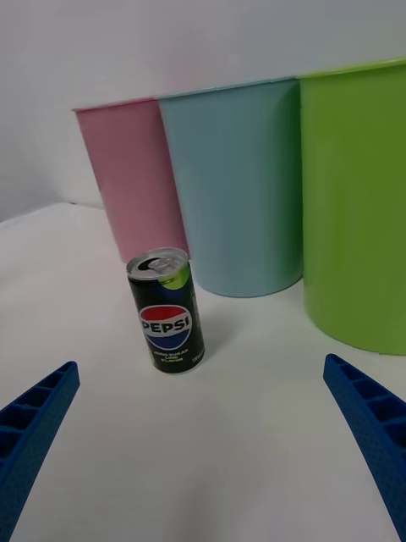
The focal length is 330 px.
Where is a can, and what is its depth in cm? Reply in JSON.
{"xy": [162, 290], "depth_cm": 25.8}
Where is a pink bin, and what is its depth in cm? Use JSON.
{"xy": [128, 155], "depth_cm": 40.2}
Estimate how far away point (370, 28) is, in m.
0.33
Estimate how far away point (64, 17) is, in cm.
57.2
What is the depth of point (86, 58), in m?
0.58
